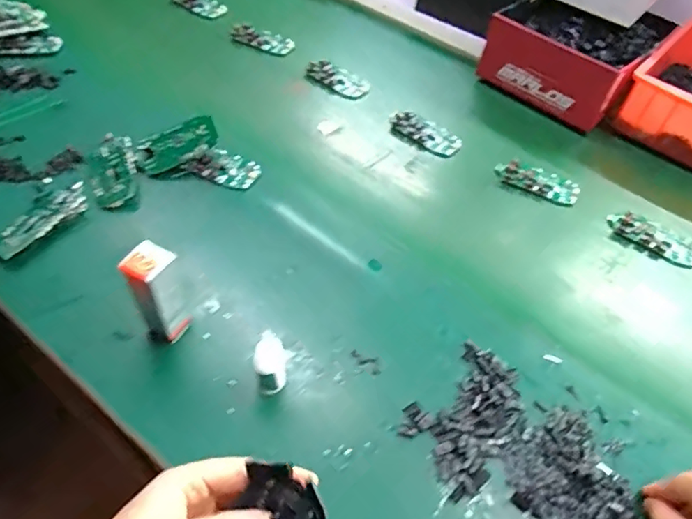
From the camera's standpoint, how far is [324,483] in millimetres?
401

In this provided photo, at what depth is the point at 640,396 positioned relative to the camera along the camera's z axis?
1.514 feet

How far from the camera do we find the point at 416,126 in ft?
2.241

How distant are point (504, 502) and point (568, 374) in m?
0.135

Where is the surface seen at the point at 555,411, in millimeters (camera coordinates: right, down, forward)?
(175, 127, 441)

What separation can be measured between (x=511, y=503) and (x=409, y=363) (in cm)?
13.3

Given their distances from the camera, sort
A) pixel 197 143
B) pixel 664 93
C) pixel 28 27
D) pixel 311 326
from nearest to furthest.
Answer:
pixel 311 326 < pixel 197 143 < pixel 664 93 < pixel 28 27

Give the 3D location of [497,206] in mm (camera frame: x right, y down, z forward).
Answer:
(181, -63, 631)

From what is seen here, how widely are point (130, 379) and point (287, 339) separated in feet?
0.435

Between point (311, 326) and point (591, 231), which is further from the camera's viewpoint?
point (591, 231)

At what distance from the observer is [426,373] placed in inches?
18.02

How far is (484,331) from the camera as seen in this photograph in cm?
49.3

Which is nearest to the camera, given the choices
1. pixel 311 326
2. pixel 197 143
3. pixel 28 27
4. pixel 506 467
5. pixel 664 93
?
pixel 506 467

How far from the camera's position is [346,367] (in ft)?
1.503

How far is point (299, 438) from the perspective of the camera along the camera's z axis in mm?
421

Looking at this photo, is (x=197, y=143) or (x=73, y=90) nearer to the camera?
(x=197, y=143)

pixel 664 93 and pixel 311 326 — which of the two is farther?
pixel 664 93

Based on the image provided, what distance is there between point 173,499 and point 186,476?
0.014 metres

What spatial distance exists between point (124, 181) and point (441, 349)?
367 mm

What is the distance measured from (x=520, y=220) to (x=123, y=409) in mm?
458

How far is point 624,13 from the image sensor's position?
0.749 metres

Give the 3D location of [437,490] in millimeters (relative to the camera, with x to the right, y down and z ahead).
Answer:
(68, 173, 397)

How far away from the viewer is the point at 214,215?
1.806 feet
